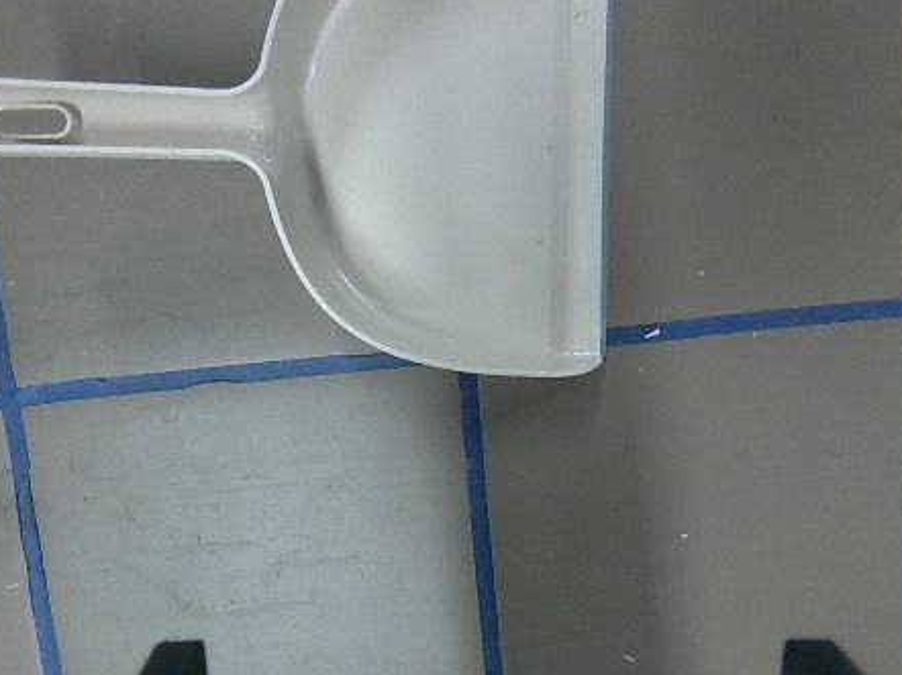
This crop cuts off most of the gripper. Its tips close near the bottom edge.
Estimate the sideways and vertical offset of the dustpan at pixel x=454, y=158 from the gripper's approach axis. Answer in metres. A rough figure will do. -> left: 0.01 / up: 0.10
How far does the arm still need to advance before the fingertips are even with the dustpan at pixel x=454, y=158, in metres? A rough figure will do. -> 0.35
